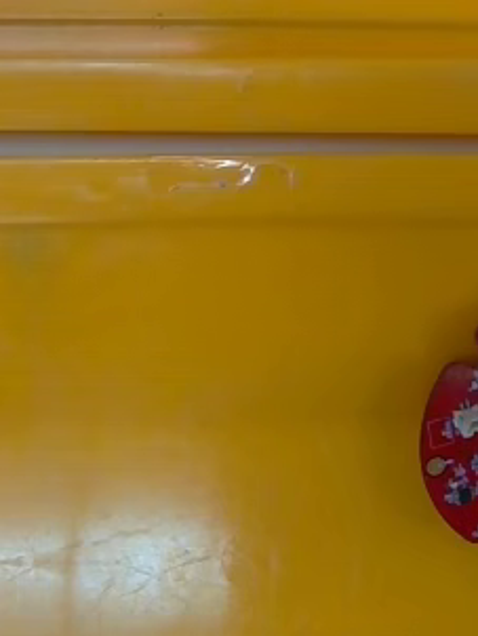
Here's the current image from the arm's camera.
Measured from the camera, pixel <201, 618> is 29.3 centimeters away.
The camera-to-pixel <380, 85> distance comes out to 16.7 centimeters.
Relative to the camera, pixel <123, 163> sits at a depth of 17.2 centimeters.
